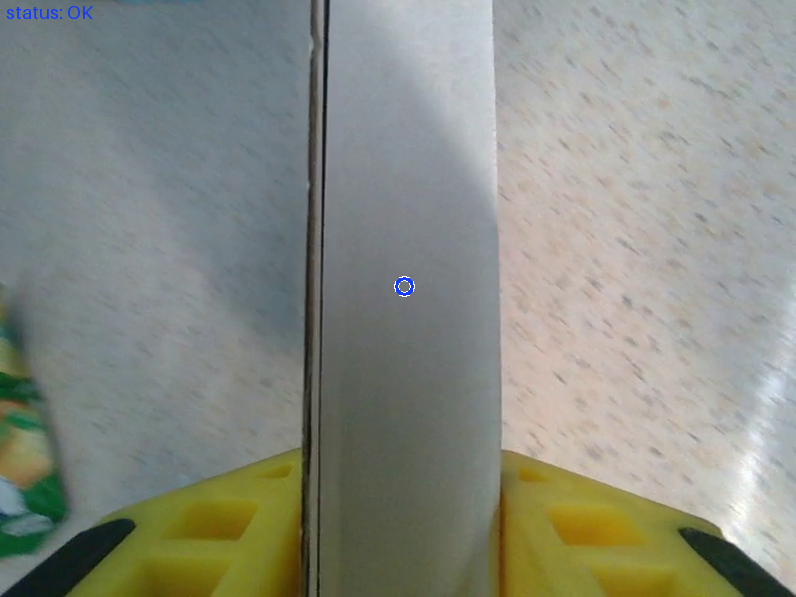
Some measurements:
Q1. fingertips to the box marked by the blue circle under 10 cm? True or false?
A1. true

